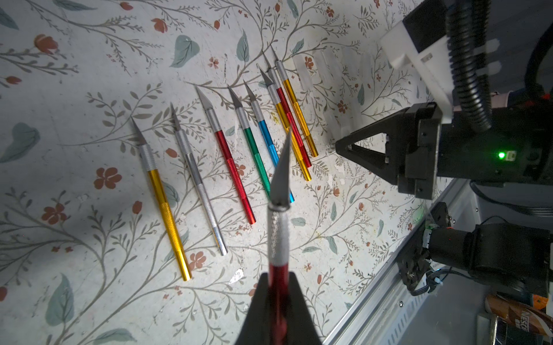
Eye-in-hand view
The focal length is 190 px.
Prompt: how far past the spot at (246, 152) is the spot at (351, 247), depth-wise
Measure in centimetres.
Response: ~7.6 centimeters

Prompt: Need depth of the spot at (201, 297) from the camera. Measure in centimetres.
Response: ~17.7 centimeters

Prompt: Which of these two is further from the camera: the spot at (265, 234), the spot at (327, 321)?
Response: The spot at (327, 321)

